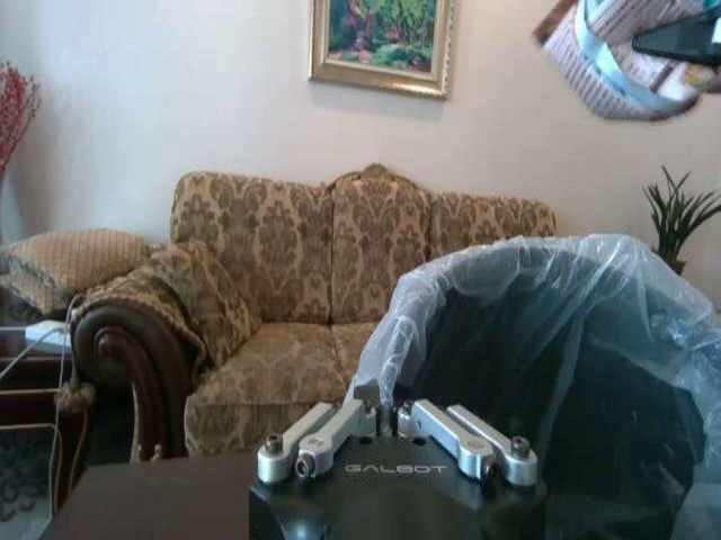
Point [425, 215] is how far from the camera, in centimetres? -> ~193.6 cm.
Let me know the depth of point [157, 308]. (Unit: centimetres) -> ~118.1 cm.
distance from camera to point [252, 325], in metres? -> ~1.575 m.
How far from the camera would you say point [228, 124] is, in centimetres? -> ~194.1 cm.
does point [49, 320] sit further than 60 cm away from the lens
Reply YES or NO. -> YES.
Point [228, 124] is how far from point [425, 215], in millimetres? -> ~1105 mm.
